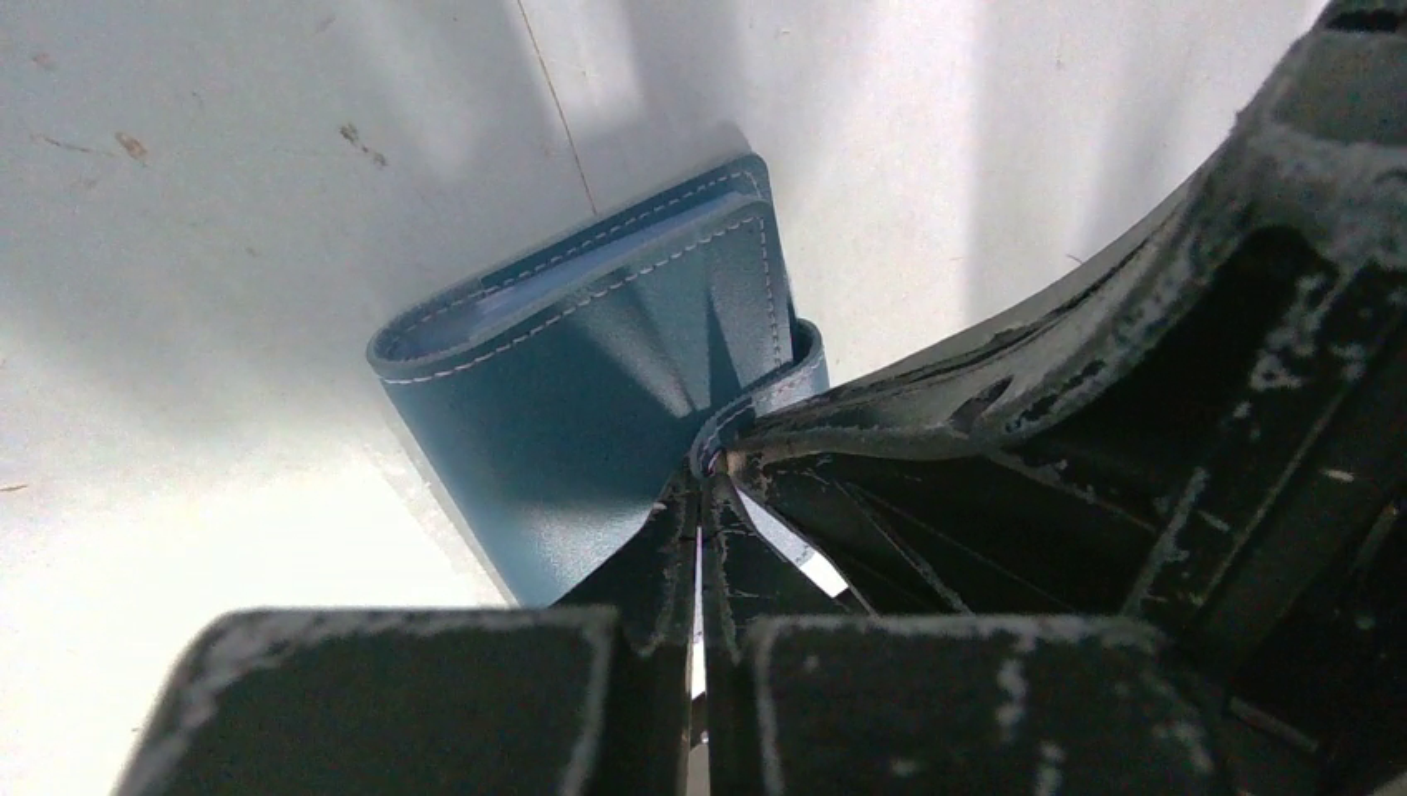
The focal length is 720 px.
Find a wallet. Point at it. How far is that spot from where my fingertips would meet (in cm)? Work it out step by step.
Where the fingertips would meet: pixel (700, 490), depth ≈ 14.9 cm
Wallet: pixel (583, 368), depth ≈ 12.4 cm
Ahead = object depth − fingertip depth = 12.4 − 14.9 = -2.5 cm
Right of the fingertips ≈ -2.0 cm
Down from the fingertips ≈ -2.4 cm
Total distance = √(ahead² + right² + down²) = √((-2.5)² + (-2.0)² + (-2.4)²) = 4.0 cm
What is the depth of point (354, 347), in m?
0.115
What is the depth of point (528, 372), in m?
0.119
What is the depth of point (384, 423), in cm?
12.4
